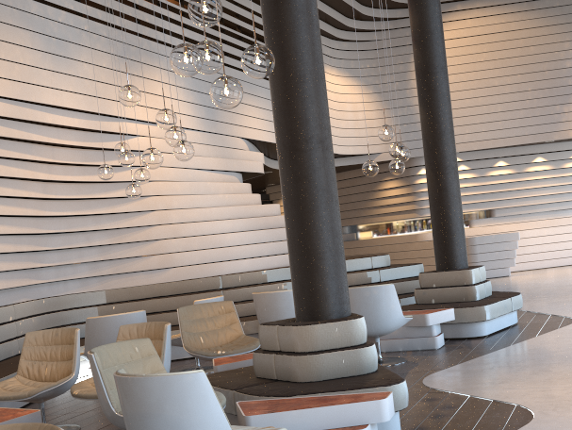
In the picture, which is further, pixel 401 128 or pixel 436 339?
pixel 401 128

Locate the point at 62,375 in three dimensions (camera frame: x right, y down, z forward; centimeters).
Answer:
(-172, 124, 644)

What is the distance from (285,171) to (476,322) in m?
3.99

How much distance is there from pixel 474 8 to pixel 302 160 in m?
13.0

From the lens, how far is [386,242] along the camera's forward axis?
19.0m

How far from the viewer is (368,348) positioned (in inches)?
206

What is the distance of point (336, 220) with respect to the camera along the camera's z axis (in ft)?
18.0

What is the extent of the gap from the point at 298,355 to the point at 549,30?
1378cm

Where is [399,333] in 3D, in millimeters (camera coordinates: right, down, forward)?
(1162, 1216, 8443)

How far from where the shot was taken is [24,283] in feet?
29.6

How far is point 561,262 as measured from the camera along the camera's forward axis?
60.3 ft

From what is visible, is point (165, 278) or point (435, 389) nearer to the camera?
point (435, 389)

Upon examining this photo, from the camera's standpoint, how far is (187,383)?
3426 millimetres

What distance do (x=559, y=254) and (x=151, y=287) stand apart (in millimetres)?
11270

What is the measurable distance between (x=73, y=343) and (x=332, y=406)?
287 cm

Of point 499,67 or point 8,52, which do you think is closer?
point 8,52

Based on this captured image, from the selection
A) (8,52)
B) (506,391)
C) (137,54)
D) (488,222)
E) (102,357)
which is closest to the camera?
(102,357)

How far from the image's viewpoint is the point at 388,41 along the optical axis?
1751 centimetres

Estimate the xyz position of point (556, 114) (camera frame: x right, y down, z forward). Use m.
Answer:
(5.56, -2.06, 16.95)

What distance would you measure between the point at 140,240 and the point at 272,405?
19.6 ft

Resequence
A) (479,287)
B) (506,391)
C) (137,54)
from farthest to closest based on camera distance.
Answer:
1. (137,54)
2. (479,287)
3. (506,391)

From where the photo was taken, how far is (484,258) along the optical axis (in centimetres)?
1720

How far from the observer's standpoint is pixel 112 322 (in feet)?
24.9
